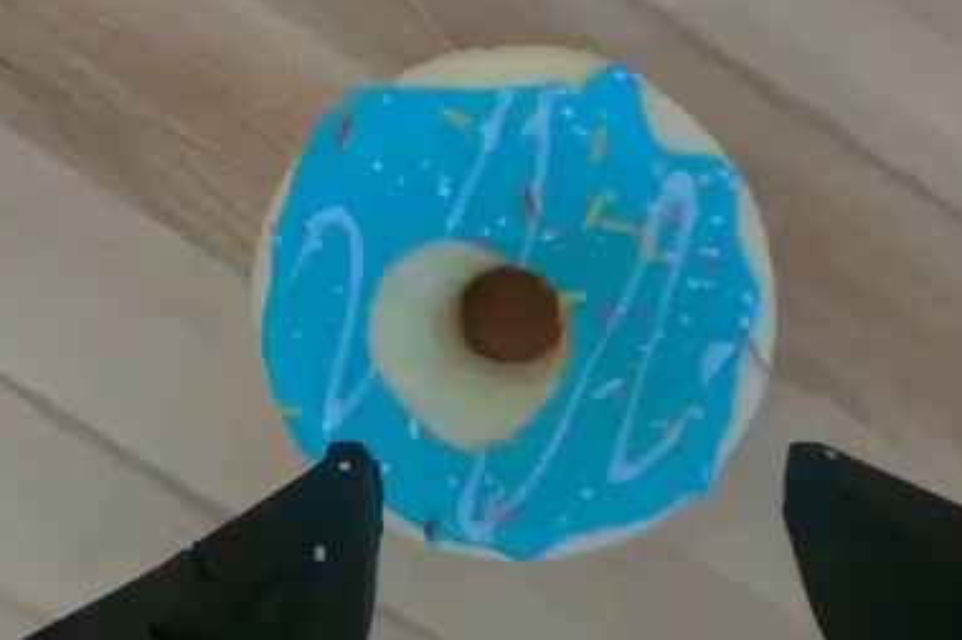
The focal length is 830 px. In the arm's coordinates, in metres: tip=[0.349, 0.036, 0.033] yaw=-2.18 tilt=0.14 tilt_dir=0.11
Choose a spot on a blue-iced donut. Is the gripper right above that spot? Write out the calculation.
Blue-iced donut: at (506, 316)
Spot straight below the gripper: (582, 430)
Gap right in the image: about -0.012 m
Gap up in the image: about 0.016 m
Image right, in the arm's axes = (cos(yaw), sin(yaw)) = (cos(-2.18), sin(-2.18)) = (-0.572, -0.820)
Image up, in the arm's axes = (-sin(yaw), cos(yaw)) = (0.820, -0.572)
Move = gap right * image right + gap up * image up = -0.012 * (-0.572, -0.820) + 0.016 * (0.820, -0.572) = (0.020, 0.001) m
Target = tip + move = (0.349, 0.036) + (0.020, 0.001) = (0.369, 0.037) m
Distance to move = sqrt(0.020^2 + 0.001^2) = 0.02002 m
Lined up (within 0.02 m)? 0.02002 >= 0.02, so no
